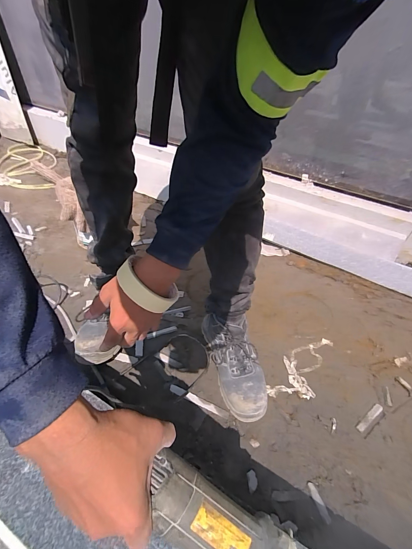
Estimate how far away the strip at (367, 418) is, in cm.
62.7
